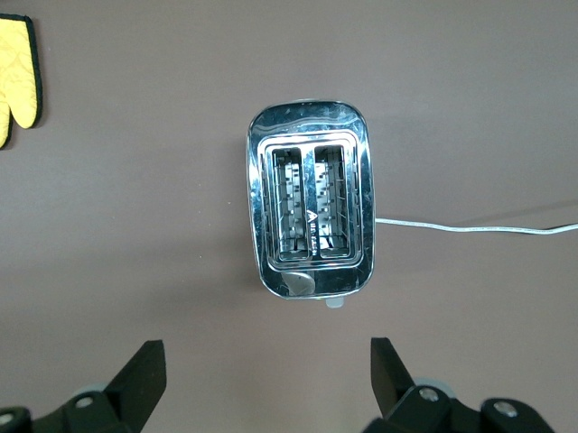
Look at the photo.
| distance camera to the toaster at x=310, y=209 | 43.6 cm. |
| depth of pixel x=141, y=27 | 58.3 cm. |
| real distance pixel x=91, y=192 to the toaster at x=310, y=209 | 42.0 cm. |
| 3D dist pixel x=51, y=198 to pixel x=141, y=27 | 33.9 cm. |
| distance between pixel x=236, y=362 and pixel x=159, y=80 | 52.1 cm. |
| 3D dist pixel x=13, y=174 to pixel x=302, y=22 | 57.1 cm. |
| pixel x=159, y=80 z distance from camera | 59.2 cm. |
